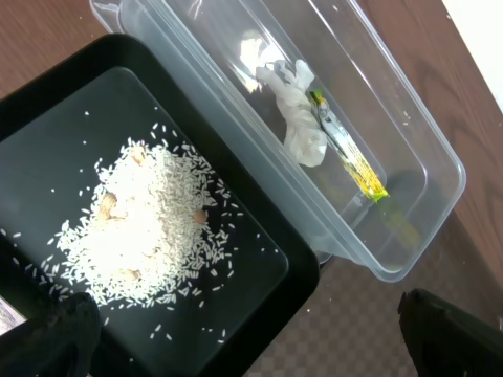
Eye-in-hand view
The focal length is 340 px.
Question: How far are you from the black tray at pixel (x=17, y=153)? Measure from the fingertips.
Answer: 244 millimetres

